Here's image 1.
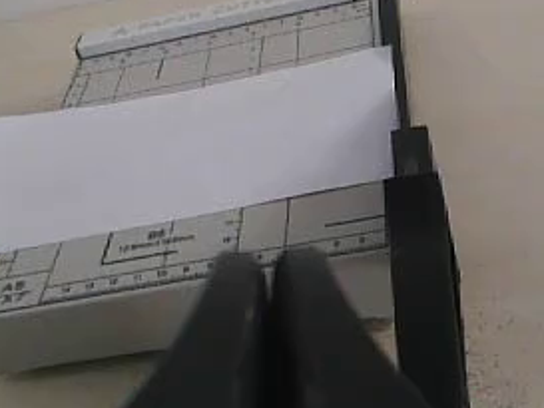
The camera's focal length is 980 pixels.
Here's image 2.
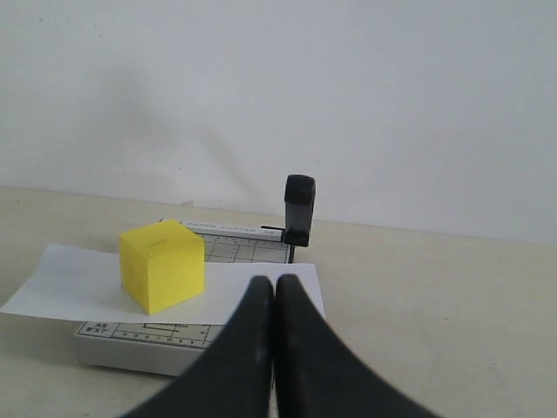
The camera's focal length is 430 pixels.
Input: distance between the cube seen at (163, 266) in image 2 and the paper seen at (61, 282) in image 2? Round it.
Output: 5 inches
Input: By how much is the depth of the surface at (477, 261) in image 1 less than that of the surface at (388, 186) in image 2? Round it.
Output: 10 inches
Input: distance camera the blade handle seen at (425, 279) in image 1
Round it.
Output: 12 inches
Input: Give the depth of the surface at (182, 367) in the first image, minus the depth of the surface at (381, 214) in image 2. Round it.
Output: -23 inches
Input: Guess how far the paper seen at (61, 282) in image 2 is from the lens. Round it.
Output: 18 inches
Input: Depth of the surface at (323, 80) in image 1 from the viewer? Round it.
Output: 19 inches
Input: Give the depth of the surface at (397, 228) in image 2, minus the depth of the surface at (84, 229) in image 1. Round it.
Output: 10 inches
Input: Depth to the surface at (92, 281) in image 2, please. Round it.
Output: 18 inches
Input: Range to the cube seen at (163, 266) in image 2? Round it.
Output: 16 inches
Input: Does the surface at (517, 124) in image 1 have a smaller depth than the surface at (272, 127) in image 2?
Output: Yes
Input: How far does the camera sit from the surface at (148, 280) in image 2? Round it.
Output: 15 inches
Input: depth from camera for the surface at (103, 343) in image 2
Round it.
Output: 15 inches
